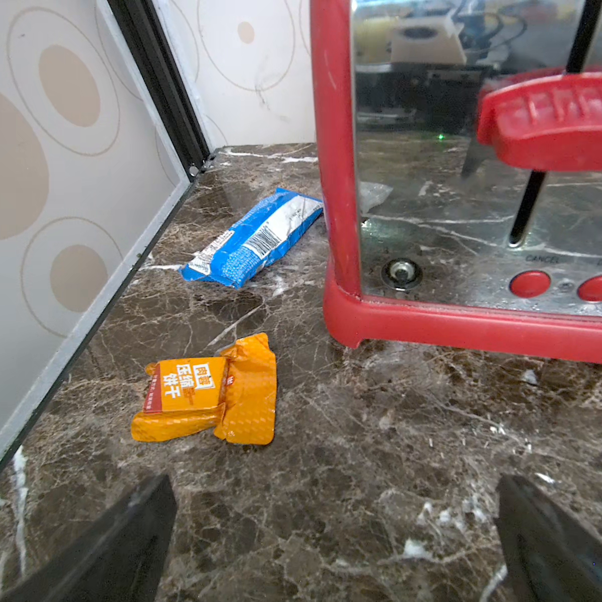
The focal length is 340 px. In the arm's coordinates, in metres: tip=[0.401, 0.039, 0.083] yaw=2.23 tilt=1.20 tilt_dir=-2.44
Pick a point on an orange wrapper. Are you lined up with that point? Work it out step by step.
Orange wrapper: at (204, 392)
Spot straight below the gripper: (351, 539)
Error right in the image ~ -0.077 m
Error up in the image ~ 0.064 m
Image right, in the arm's axes = (cos(yaw), sin(yaw)) = (cos(2.23), sin(2.23)) = (-0.612, 0.790)
Image up, in the arm's axes = (-sin(yaw), cos(yaw)) = (-0.790, -0.612)
Move = error right * image right + error up * image up = -0.077 * (-0.612, 0.790) + 0.064 * (-0.790, -0.612) = (-0.003, -0.100) m
New position = tip + move = (0.401, 0.039) + (-0.003, -0.100) = (0.398, -0.061) m
Distance to move = sqrt((-0.003)**2 + (-0.100)**2) = 0.100 m
Lined up (within 0.02 m)? 0.100 >= 0.02, so no
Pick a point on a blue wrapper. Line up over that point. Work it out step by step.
Blue wrapper: at (262, 237)
Spot straight below the gripper: (351, 539)
Error right in the image ~ -0.061 m
Error up in the image ~ 0.185 m
Image right, in the arm's axes = (cos(yaw), sin(yaw)) = (cos(2.23), sin(2.23)) = (-0.612, 0.790)
Image up, in the arm's axes = (-sin(yaw), cos(yaw)) = (-0.790, -0.612)
Move = error right * image right + error up * image up = -0.061 * (-0.612, 0.790) + 0.185 * (-0.790, -0.612) = (-0.109, -0.161) m
New position = tip + move = (0.401, 0.039) + (-0.109, -0.161) = (0.292, -0.122) m
Distance to move = sqrt((-0.109)**2 + (-0.161)**2) = 0.194 m
Lined up before the move (within 0.02 m)? 0.194 >= 0.02, so no
